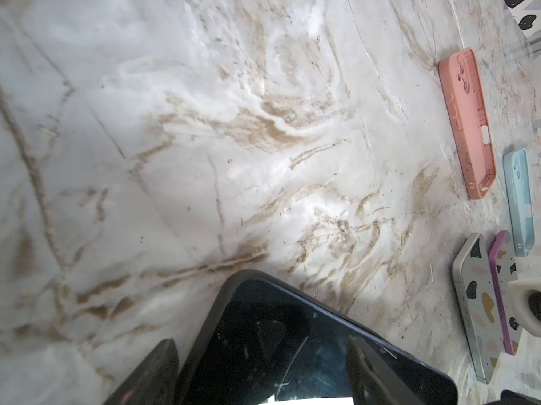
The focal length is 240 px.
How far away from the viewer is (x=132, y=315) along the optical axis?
3.47 inches

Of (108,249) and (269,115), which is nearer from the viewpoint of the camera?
(108,249)

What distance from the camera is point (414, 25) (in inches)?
9.37

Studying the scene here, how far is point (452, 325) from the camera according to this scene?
0.783ft

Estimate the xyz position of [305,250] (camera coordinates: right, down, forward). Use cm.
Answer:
(2.0, 2.6, 13.9)

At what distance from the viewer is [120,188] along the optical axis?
9.0cm

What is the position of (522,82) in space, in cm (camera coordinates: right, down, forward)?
(45.5, -20.3, 46.9)

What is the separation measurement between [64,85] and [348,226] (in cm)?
15.3

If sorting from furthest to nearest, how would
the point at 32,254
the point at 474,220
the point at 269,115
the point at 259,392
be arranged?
the point at 474,220 → the point at 269,115 → the point at 259,392 → the point at 32,254

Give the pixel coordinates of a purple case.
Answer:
(500, 288)

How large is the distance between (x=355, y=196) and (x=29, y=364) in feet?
0.560

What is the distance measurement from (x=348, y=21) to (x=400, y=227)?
14.7cm

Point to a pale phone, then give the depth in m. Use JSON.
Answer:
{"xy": [472, 307], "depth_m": 0.244}

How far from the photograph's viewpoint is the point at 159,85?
0.102 m

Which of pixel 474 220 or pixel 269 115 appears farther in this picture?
pixel 474 220

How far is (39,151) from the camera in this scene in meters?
0.078

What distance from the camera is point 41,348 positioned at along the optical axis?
0.240ft

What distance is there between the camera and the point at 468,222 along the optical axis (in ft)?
0.917
